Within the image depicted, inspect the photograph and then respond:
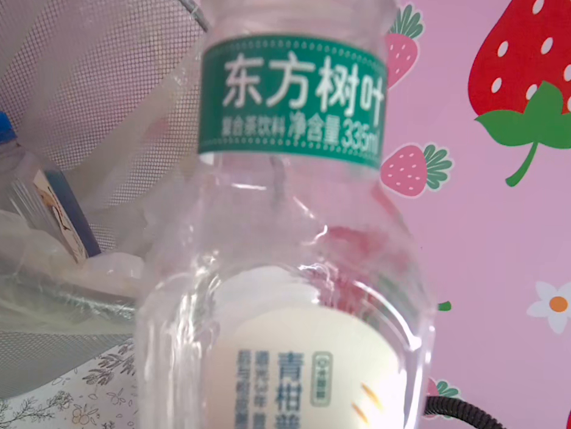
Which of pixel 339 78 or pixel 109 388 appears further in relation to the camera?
pixel 109 388

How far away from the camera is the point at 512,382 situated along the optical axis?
53.1 cm

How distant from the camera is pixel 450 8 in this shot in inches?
21.51

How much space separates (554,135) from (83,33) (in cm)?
49.1

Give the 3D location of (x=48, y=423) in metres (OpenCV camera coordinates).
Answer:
(-0.228, 0.187, 0.363)

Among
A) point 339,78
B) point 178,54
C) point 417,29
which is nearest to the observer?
point 339,78

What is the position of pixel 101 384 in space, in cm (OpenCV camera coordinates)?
(-19.9, 17.3, 41.7)

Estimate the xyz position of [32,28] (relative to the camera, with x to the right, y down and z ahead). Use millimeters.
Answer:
(-187, -125, 319)

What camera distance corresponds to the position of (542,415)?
0.513 meters

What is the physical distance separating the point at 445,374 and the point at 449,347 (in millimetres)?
41

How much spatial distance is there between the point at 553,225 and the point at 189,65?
43.9cm

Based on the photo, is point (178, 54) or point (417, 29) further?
point (417, 29)

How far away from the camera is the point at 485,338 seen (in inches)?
21.48

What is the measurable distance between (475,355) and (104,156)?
0.520m

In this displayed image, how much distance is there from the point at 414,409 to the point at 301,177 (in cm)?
4.3

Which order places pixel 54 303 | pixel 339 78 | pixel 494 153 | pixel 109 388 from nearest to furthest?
pixel 339 78 → pixel 54 303 → pixel 109 388 → pixel 494 153

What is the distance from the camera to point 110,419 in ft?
1.330

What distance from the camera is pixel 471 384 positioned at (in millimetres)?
559

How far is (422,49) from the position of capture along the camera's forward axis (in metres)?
0.568

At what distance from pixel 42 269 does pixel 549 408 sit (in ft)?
1.970

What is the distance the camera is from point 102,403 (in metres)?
0.408

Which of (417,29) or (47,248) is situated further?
(417,29)

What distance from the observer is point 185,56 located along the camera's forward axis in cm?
34.6
